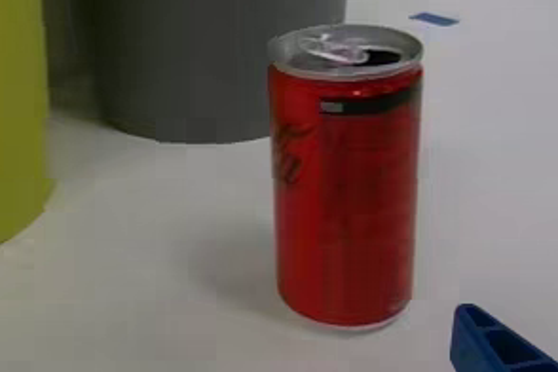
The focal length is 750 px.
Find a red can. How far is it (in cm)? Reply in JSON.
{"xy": [346, 124], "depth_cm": 24.1}
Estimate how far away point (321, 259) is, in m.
0.266
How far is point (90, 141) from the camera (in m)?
0.456
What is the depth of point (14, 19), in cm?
33.0
